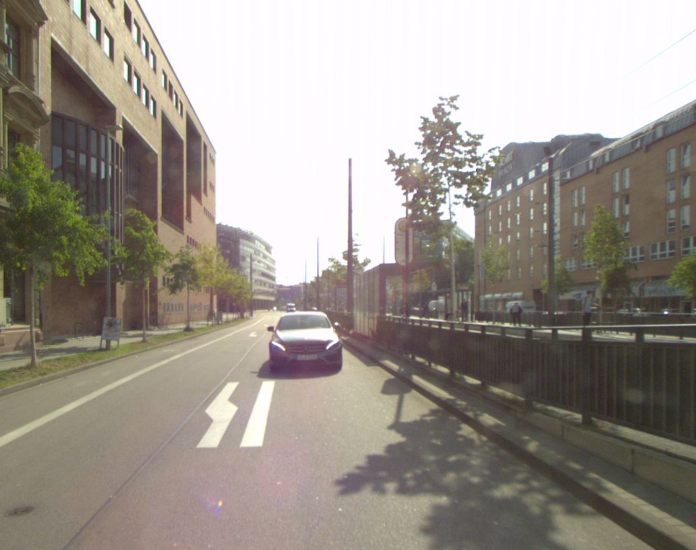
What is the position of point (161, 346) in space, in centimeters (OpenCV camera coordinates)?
(-841, 319, 2076)

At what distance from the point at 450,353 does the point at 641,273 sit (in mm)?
51862

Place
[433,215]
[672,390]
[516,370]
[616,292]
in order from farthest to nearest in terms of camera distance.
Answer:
1. [616,292]
2. [433,215]
3. [516,370]
4. [672,390]

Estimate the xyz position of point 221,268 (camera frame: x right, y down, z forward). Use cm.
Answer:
(-1103, -52, 4065)

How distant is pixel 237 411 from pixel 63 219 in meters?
7.43

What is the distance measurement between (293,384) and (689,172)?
4964 centimetres

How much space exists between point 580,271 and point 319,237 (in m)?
32.1

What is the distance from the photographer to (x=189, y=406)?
824cm

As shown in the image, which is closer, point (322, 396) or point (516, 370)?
point (516, 370)

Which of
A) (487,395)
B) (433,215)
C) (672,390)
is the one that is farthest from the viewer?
(433,215)

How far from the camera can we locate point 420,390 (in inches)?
350

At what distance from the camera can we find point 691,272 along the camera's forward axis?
37.8 m

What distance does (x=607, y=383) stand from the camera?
4.60 meters

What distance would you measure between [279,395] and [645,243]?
53404 mm

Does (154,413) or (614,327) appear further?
(614,327)

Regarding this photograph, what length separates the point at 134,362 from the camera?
50.6ft

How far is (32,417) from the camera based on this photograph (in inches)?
297

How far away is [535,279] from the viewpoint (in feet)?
246

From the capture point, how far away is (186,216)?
4362 centimetres

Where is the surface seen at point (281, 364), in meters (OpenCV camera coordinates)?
(-1.81, 2.35, 12.48)

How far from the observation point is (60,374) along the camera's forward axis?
11.9 meters

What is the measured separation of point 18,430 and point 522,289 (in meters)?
78.6
